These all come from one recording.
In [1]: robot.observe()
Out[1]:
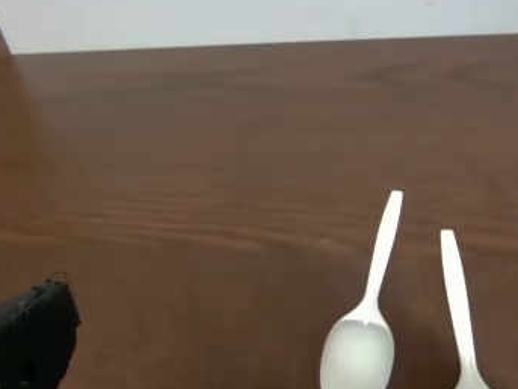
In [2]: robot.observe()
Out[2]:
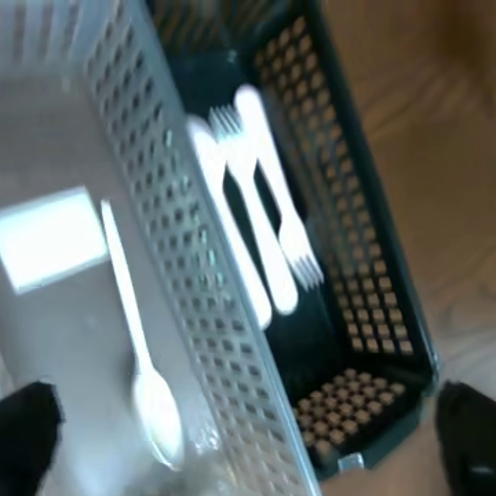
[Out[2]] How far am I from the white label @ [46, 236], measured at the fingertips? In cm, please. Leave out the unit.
21.4

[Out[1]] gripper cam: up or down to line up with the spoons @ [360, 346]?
down

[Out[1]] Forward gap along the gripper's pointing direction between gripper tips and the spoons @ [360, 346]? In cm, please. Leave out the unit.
11.4

